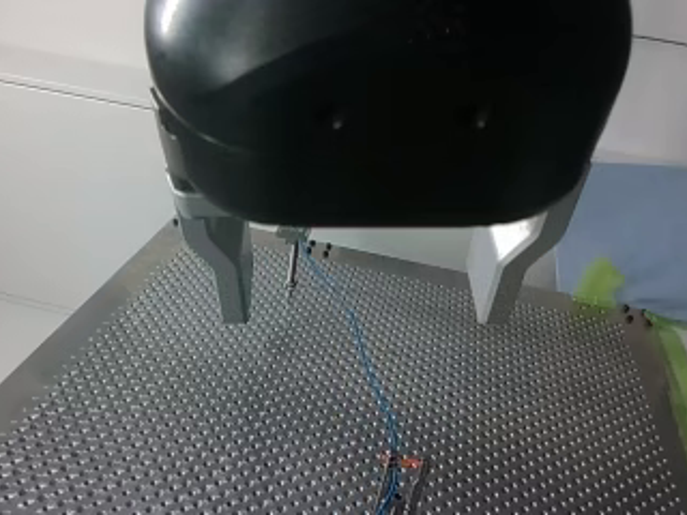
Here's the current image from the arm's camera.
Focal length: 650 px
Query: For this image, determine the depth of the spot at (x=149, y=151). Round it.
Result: The distance from the camera to the spot at (x=149, y=151) is 164cm.
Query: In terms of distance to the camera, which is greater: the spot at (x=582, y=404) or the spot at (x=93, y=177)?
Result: Checking the spot at (x=582, y=404) against the spot at (x=93, y=177), the farther from the camera turns out to be the spot at (x=93, y=177).
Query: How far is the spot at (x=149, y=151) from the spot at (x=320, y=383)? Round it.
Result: distance from the spot at (x=149, y=151) to the spot at (x=320, y=383) is roughly 104cm
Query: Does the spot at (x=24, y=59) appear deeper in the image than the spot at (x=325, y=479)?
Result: Yes
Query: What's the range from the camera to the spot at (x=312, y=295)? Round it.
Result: The camera sees the spot at (x=312, y=295) at a depth of 99cm.
